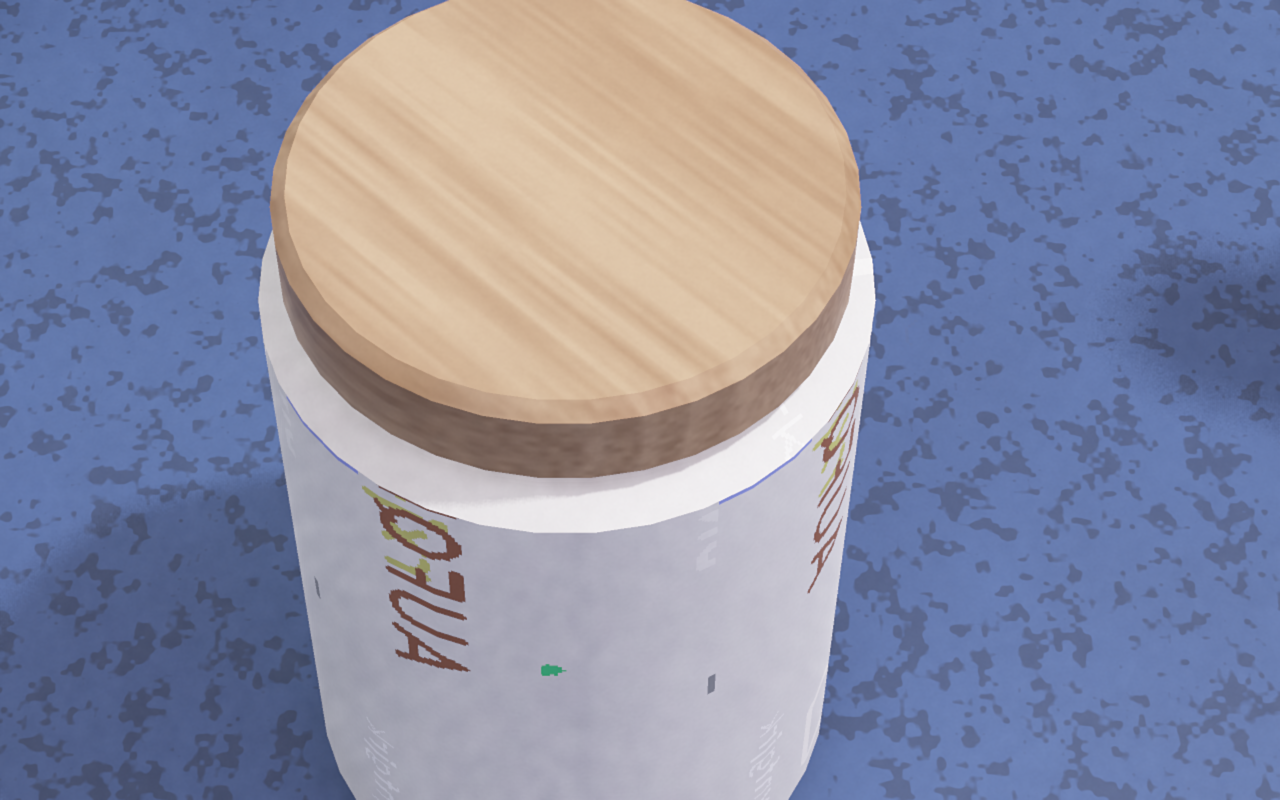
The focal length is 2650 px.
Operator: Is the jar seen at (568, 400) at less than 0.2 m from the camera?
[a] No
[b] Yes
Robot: [a]
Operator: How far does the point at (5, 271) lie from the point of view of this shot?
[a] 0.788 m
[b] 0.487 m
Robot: [b]
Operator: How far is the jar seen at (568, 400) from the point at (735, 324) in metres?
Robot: 0.023 m.
